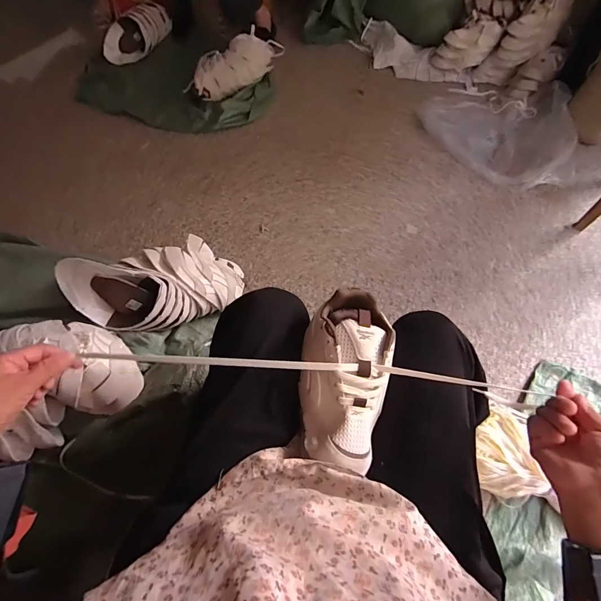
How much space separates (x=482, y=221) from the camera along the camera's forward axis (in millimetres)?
1076

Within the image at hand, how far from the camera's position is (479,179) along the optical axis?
1152mm

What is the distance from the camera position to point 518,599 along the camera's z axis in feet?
2.107

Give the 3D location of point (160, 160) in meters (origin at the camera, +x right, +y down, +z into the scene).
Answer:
(-0.488, -0.486, 1.199)

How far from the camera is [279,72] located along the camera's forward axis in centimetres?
144.5

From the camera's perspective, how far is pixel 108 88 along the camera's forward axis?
1.390m

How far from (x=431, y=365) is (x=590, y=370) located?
0.714 m

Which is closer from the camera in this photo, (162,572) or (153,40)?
(162,572)

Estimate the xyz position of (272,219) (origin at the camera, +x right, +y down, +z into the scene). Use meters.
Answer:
(-0.088, -0.254, 1.081)

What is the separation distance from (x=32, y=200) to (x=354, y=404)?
1.231 m

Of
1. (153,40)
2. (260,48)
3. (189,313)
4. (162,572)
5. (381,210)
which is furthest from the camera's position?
(153,40)

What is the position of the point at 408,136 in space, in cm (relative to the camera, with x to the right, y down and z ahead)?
(39.9, -60.8, 127.4)

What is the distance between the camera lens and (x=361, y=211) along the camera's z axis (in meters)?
1.097

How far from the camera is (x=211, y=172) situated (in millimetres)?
1179

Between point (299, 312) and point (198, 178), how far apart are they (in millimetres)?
895

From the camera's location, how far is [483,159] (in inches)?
46.25

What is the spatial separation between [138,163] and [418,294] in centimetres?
101.8

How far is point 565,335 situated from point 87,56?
2058 mm

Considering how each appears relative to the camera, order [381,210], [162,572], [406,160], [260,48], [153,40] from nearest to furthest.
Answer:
[162,572]
[381,210]
[406,160]
[260,48]
[153,40]

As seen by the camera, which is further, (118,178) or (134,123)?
(134,123)

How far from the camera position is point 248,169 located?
1175mm

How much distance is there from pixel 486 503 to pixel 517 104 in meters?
1.340
